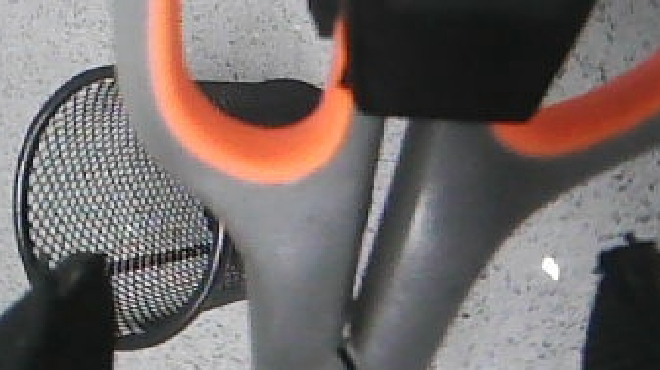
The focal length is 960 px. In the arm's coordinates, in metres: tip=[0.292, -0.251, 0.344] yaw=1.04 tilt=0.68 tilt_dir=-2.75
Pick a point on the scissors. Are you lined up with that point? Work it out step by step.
Scissors: at (337, 357)
Spot straight below the gripper: (380, 316)
Gap right in the image ≈ -0.006 m
Gap up in the image ≈ -0.006 m
Image right, in the arm's axes = (cos(yaw), sin(yaw)) = (cos(1.04), sin(1.04)) = (0.506, 0.862)
Image up, in the arm's axes = (-sin(yaw), cos(yaw)) = (-0.862, 0.506)
Move = gap right × image right + gap up × image up = -0.006 × (0.506, 0.862) + (-0.006) × (-0.862, 0.506) = (0.002, -0.008) m
New position = tip + move = (0.292, -0.251) + (0.002, -0.008) = (0.294, -0.259) m
Distance to move = √(0.002² + (-0.008)²) = 0.008 m
Lined up (within 0.02 m)? 0.008 < 0.02, so yes
